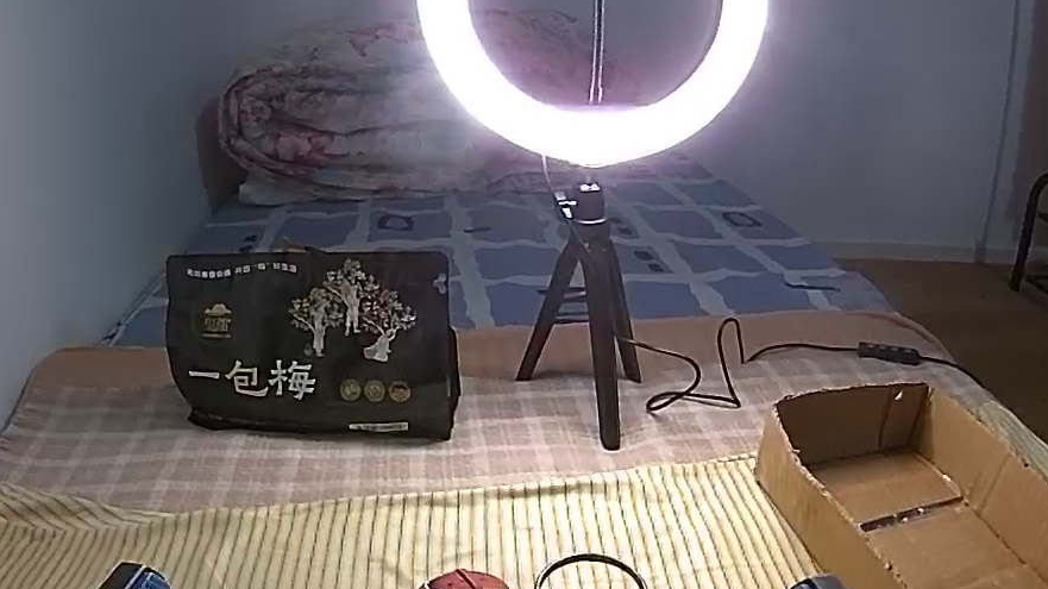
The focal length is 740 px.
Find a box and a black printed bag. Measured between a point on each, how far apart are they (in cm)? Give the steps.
Box: at (964, 552), depth ≈ 41.4 cm
Black printed bag: at (296, 338), depth ≈ 56.4 cm
Gap in the image plane ≈ 50.2 cm
Depth gap = 56.4 - 41.4 = 15.0 cm
Total distance = √(gap in the image plane² + depth gap²) = √(50.2² + 15.0²) = 52.4 cm
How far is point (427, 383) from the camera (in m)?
0.56
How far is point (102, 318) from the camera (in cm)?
83.3
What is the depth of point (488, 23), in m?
0.47
